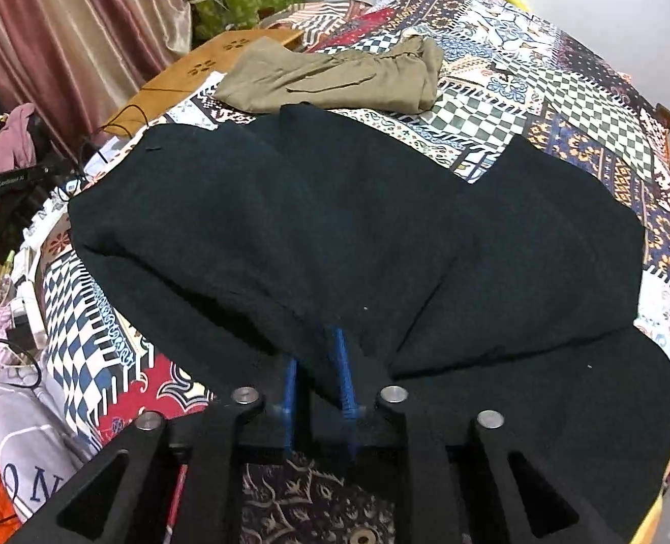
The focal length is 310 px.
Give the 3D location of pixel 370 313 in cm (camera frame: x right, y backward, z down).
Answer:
(1.7, -15.2, 2.0)

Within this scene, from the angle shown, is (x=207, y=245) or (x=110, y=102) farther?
(x=110, y=102)

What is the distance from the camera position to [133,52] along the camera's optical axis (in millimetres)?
1064

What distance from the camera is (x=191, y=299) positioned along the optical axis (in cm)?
15.7

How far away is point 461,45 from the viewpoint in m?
0.335

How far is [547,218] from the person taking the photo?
0.183m

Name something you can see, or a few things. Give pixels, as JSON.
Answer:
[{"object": "curtain", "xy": [44, 14]}]

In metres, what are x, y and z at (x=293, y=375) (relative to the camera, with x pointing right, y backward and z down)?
(-0.012, -0.087, 0.030)

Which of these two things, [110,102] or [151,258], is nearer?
[151,258]

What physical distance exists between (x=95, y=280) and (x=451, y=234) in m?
0.247

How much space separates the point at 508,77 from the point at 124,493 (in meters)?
0.459

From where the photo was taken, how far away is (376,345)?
139 millimetres

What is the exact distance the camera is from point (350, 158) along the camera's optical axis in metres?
0.224

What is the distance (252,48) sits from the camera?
42.3 cm

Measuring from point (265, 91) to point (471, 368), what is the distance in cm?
41.2

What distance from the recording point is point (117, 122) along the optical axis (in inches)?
22.73

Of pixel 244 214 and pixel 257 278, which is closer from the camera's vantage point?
pixel 257 278

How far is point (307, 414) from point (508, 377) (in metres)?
0.103
